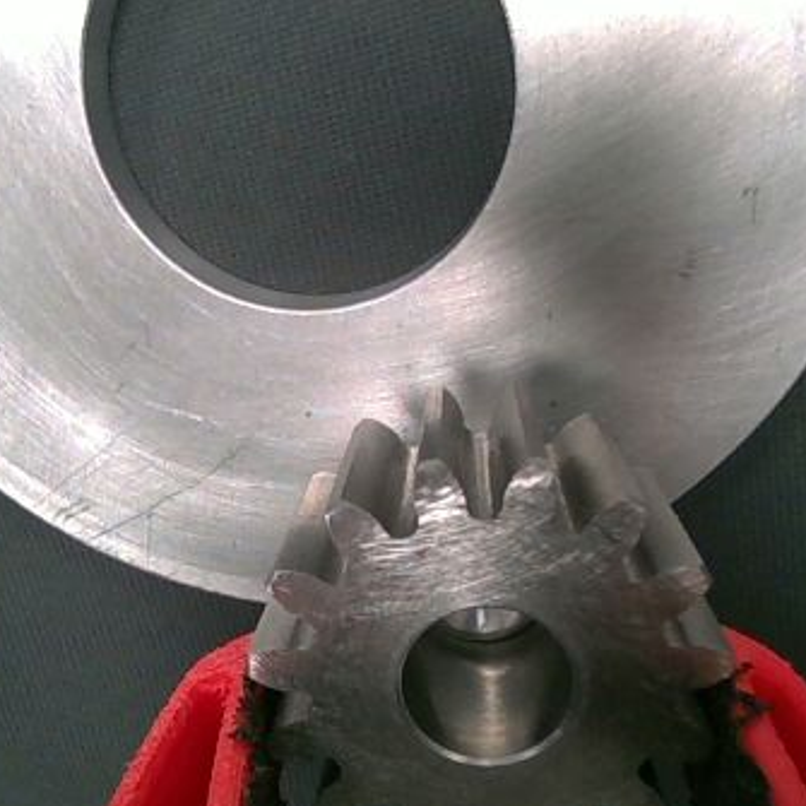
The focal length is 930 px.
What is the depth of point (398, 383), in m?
0.12
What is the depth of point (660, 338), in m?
0.11
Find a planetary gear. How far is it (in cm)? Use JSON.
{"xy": [487, 648], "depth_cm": 8.6}
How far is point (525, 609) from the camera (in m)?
0.08
